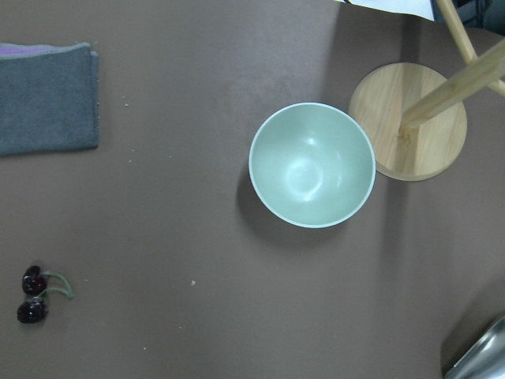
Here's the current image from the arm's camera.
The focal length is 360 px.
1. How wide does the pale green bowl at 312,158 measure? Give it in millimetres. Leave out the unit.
133
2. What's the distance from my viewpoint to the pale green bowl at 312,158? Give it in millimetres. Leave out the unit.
428
